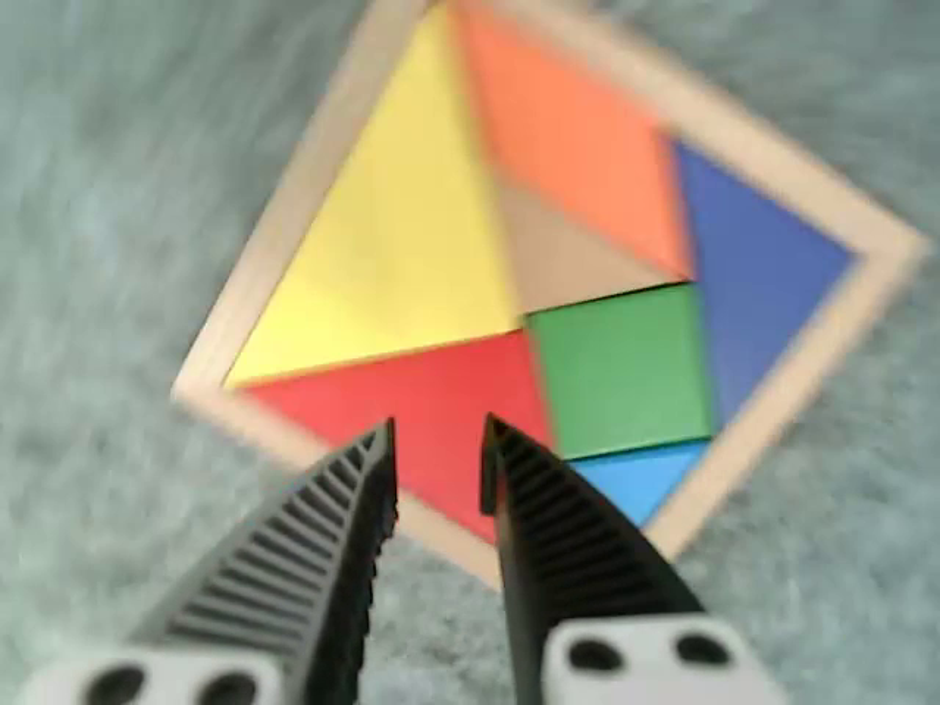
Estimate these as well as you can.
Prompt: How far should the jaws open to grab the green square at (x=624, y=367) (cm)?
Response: 3cm.

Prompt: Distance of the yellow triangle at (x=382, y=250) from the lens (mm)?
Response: 137mm.

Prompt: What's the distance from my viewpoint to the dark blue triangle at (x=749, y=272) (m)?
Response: 0.14m.

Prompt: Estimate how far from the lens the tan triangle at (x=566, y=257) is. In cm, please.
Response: 13cm.

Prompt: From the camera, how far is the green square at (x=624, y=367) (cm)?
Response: 14cm.

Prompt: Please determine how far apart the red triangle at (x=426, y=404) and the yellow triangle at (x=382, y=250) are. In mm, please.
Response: 36mm.

